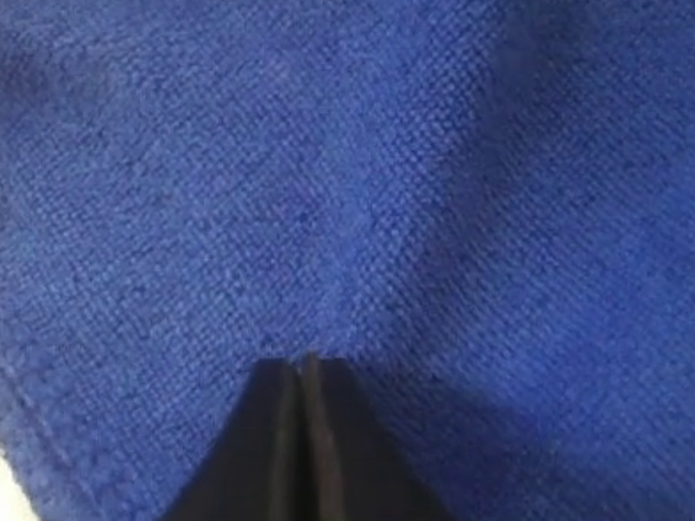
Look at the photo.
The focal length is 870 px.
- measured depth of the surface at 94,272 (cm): 11.9
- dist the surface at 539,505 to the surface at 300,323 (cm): 3.9
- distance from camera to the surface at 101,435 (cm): 11.6
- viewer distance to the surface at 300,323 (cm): 11.8
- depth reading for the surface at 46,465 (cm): 11.6
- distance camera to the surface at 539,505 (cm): 11.9
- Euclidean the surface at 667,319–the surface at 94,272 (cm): 7.8
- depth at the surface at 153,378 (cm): 11.7
